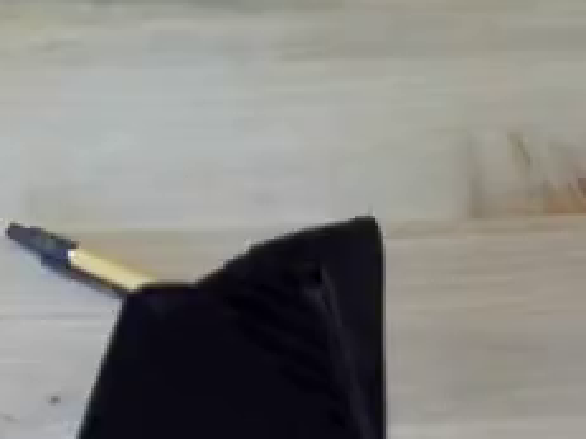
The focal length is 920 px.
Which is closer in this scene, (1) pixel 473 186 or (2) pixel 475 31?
(1) pixel 473 186

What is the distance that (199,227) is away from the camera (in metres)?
0.420

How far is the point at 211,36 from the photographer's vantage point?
464 millimetres

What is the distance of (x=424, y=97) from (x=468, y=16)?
54mm

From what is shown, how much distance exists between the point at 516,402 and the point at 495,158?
0.372 feet

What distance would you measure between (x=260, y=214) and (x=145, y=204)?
2.05 inches

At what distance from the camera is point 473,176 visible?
1.381ft

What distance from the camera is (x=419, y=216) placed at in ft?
1.359

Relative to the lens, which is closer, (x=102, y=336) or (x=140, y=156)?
(x=102, y=336)

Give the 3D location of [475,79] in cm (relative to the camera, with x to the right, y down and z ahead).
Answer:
(9.0, -6.8, 44.2)

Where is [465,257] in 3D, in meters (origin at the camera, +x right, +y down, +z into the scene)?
(0.077, 0.017, 0.405)

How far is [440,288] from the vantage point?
400mm

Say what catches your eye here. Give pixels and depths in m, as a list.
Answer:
- yellowish-tan pen (77, 260): 0.410 m

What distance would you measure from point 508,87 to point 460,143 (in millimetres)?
40

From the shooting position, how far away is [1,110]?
1.488 feet

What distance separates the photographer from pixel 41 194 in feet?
1.422

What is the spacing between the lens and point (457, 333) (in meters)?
0.391

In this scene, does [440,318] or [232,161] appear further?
[232,161]
